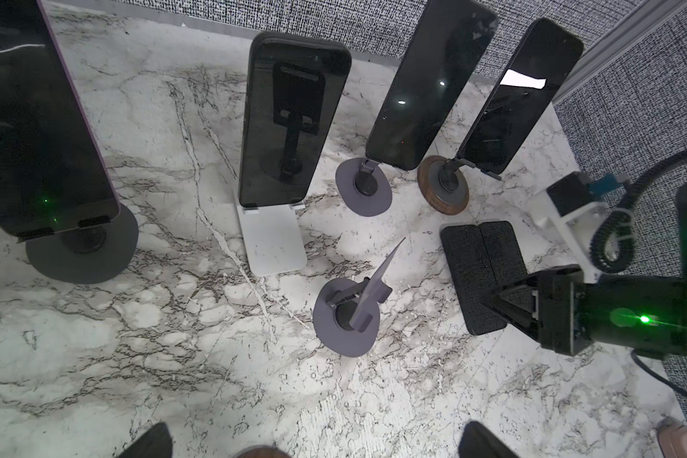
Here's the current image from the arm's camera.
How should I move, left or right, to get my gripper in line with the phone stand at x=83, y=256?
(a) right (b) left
b

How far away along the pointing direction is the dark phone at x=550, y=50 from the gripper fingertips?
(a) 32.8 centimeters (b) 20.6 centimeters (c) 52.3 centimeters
a

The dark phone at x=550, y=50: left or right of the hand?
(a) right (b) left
a

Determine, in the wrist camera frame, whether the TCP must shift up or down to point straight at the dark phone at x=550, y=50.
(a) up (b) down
a

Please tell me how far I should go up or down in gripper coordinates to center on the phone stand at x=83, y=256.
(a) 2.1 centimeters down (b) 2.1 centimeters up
a

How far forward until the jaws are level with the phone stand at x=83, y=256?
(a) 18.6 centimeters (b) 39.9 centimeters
a

